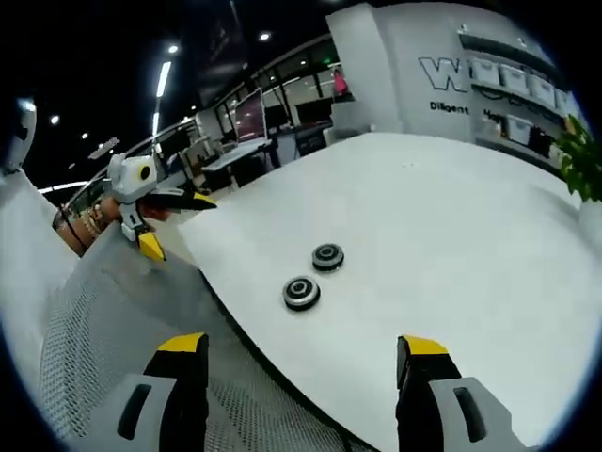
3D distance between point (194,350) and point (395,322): 7.0 inches
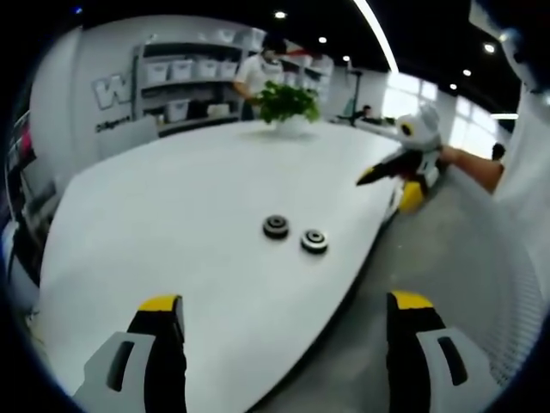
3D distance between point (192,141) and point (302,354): 37.1 inches
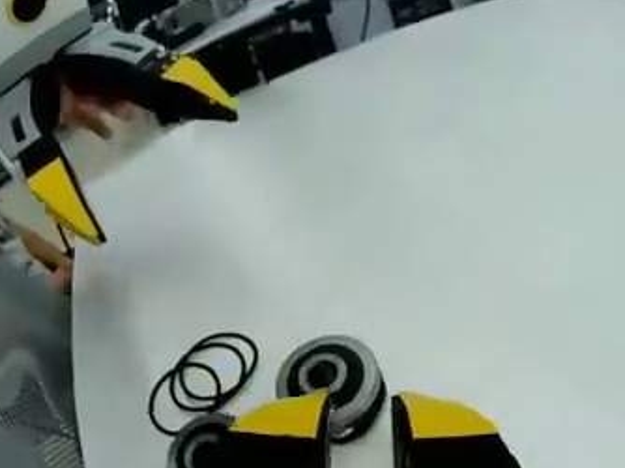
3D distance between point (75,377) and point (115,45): 8.1 inches
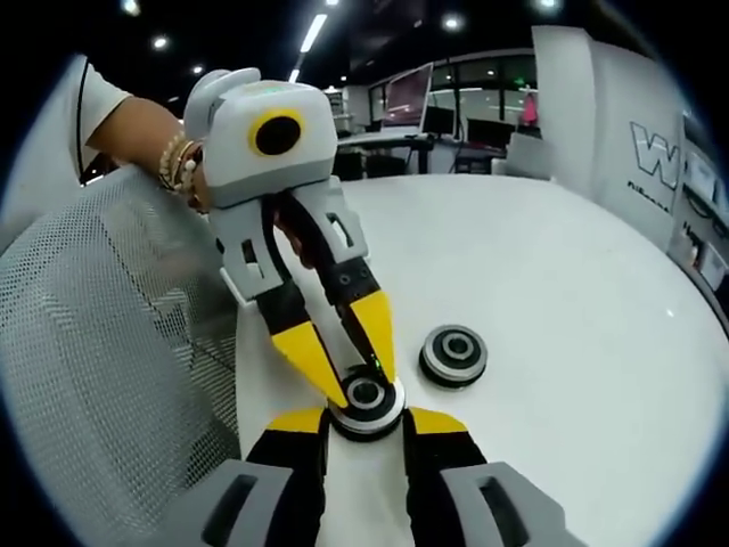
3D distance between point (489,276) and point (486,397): 5.1 inches
